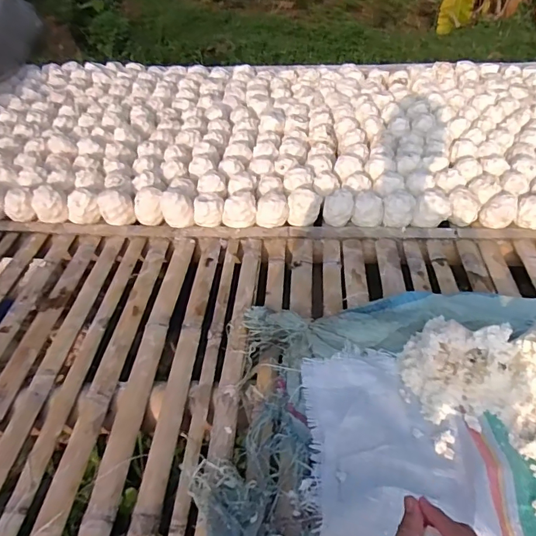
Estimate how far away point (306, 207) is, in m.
1.152
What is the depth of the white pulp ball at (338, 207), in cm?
119.6
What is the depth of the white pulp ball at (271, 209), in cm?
118.8
